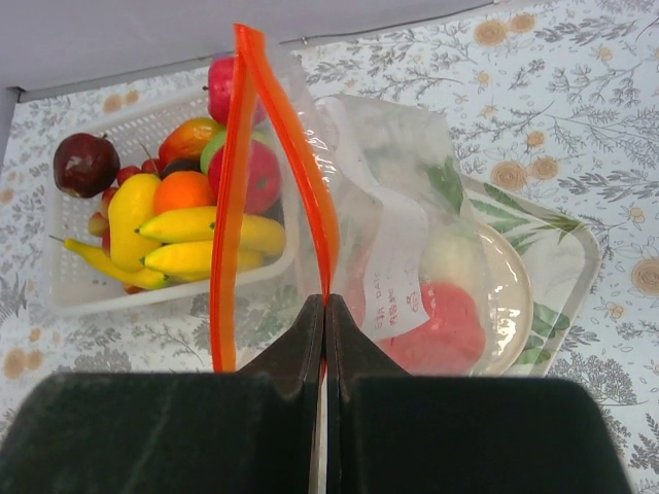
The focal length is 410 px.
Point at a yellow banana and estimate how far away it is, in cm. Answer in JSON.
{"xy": [145, 278], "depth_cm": 49.0}
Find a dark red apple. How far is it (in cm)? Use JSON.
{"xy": [85, 160], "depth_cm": 51.9}
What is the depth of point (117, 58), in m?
0.68
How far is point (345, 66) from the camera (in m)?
0.58
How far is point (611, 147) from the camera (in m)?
0.46
